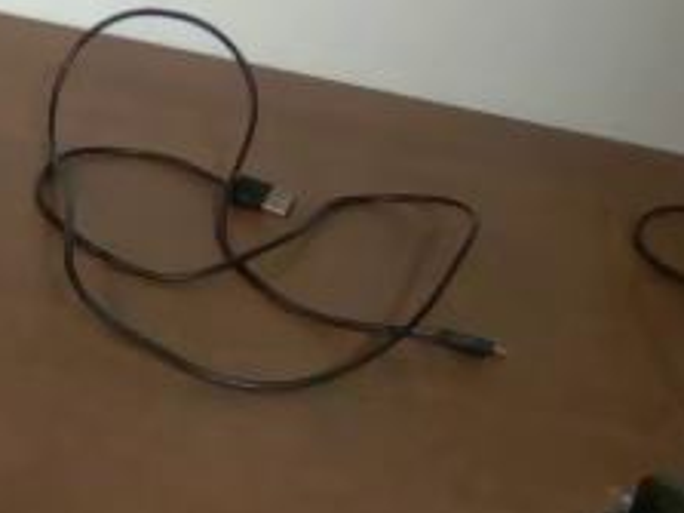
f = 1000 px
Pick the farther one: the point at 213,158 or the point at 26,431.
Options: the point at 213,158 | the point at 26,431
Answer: the point at 213,158
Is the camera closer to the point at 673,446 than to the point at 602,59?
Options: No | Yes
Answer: Yes
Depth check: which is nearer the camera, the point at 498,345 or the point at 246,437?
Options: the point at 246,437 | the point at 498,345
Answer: the point at 246,437
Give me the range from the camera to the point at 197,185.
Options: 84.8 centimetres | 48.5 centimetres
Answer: 48.5 centimetres
